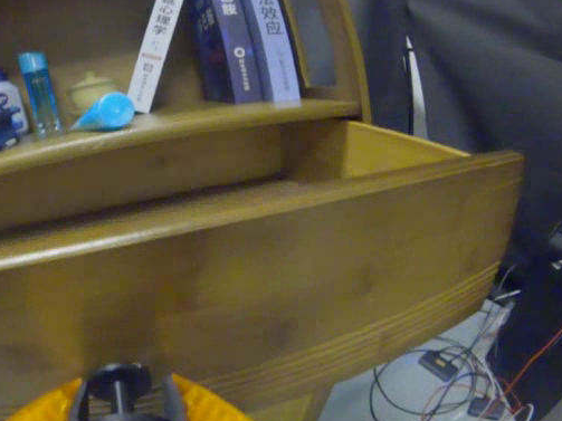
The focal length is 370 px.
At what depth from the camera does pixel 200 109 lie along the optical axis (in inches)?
15.17

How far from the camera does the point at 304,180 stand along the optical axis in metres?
0.447

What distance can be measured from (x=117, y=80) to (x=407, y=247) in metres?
0.560

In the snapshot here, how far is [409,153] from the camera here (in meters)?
0.283

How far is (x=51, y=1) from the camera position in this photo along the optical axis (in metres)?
0.443

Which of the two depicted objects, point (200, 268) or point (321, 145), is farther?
point (321, 145)

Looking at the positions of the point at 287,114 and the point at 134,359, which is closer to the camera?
the point at 134,359

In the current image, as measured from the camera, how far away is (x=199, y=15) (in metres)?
0.440

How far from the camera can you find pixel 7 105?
415 mm

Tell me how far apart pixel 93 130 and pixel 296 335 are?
0.264m

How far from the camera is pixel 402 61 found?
3.262ft

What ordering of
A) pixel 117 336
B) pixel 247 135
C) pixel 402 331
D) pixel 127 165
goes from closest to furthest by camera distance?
1. pixel 117 336
2. pixel 402 331
3. pixel 127 165
4. pixel 247 135

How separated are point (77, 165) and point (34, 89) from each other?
0.645 ft

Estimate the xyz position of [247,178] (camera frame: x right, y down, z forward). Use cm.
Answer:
(-4.2, -4.7, 46.9)

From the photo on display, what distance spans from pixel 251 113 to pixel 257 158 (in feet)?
0.496

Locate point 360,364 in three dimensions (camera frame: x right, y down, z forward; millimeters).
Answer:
(56, 99, 200)

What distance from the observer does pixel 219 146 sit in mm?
440

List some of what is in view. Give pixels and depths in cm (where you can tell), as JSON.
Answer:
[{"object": "white book", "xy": [158, 40], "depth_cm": 40.6}, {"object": "drawer", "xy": [120, 296]}, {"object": "slim clear blue bottle", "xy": [39, 91]}, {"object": "small cream jar", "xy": [92, 91], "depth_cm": 44.6}, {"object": "pale floor", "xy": [356, 410]}]
